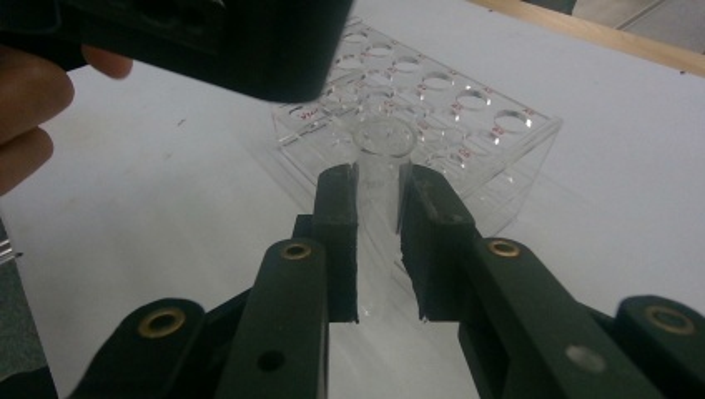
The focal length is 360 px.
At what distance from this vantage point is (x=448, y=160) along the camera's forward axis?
0.157 m

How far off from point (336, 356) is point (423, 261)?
0.109 metres

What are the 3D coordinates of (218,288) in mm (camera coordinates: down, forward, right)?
(48, 196, -72)

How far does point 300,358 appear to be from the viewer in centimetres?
4.9

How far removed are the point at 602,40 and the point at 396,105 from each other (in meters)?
0.371

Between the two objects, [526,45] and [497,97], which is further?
[526,45]

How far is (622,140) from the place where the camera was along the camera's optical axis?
26.5 centimetres

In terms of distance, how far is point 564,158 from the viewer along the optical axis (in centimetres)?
25.5

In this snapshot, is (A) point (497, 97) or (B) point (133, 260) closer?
(A) point (497, 97)

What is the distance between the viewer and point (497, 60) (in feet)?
1.132

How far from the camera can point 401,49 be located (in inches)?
8.74

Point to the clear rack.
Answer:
(449, 117)

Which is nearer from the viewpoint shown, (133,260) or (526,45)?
(133,260)

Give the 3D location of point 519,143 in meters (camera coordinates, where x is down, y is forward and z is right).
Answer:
(-0.025, 0.161, 0.075)

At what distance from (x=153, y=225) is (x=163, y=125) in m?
0.105

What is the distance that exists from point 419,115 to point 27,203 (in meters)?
0.262

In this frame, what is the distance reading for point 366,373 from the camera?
6.52 inches

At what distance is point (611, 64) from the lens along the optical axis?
33.5 cm
